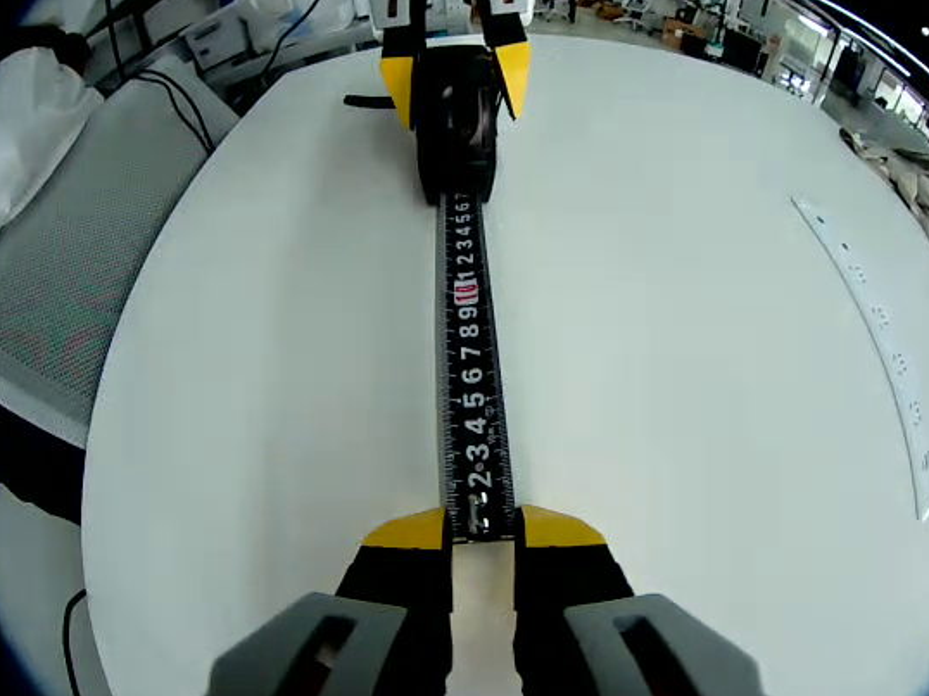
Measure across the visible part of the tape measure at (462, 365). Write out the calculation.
Actual size ≈ 2.2 cm
Endpoints: (440, 367), (497, 364)
Size in pixels = √((497 - 440)² + (367 - 364)²) = 57 px
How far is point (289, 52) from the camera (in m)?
0.689
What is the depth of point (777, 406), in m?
0.138
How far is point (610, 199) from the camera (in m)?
0.207
